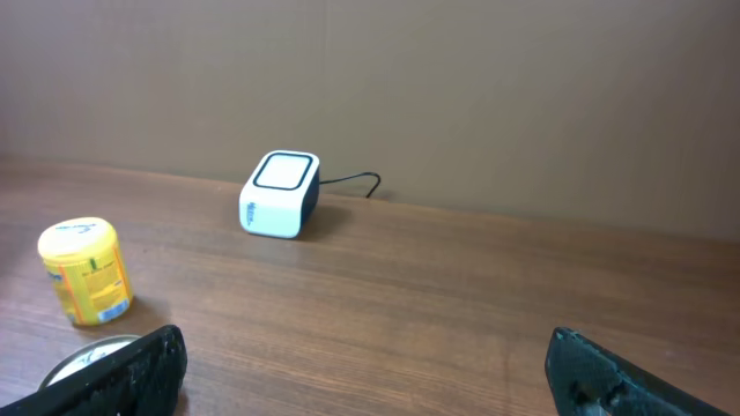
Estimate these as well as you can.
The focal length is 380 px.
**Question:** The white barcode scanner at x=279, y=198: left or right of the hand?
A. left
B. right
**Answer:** A

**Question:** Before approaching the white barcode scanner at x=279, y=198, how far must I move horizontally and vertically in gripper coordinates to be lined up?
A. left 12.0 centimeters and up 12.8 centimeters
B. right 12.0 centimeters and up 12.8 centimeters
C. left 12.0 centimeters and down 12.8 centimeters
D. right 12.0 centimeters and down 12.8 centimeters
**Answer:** C

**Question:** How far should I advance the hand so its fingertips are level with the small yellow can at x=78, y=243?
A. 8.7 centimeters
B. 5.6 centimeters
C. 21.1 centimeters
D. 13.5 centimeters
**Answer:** C

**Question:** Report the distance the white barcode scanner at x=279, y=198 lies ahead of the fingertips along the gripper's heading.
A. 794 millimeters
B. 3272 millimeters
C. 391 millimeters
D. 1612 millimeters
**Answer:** C

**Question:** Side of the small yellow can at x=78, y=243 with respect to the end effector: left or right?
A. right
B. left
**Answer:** B

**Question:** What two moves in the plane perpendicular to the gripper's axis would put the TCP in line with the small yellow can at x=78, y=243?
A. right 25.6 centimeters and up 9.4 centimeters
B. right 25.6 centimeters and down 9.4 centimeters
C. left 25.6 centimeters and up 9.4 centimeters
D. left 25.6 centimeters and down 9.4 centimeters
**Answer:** D

